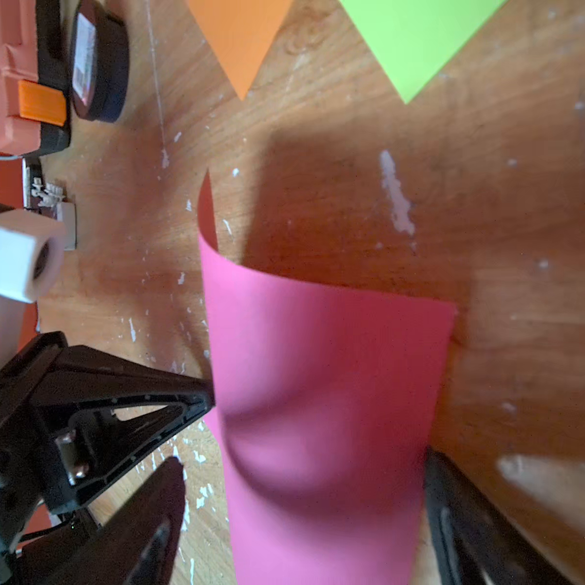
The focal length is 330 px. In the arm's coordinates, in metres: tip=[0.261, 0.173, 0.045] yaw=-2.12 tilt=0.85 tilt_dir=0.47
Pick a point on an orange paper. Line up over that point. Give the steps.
Orange paper: at (241, 25)
Spot straight below the gripper: (371, 430)
Gap right in the image ~ -0.073 m
Gap up in the image ~ 0.164 m
Image right, in the arm's axes = (cos(yaw), sin(yaw)) = (cos(-2.12), sin(-2.12)) = (-0.522, -0.853)
Image up, in the arm's axes = (-sin(yaw), cos(yaw)) = (0.853, -0.522)
Move = gap right * image right + gap up * image up = -0.073 * (-0.522, -0.853) + 0.164 * (0.853, -0.522) = (0.178, -0.023) m
Target = tip + move = (0.261, 0.173) + (0.178, -0.023) = (0.439, 0.150) m
Distance to move = sqrt(0.178**2 + (-0.023)**2) = 0.179 m
Already lined up (within 0.02 m)? 0.179 >= 0.02, so no
